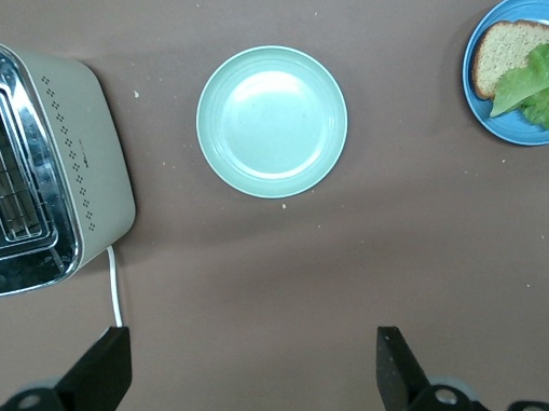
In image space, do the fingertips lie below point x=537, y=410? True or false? False.
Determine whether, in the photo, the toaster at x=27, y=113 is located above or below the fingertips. Above.
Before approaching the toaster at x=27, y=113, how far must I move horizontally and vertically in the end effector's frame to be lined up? 9.1in to the left, 4.0in up.
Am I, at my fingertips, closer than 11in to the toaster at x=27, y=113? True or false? False.
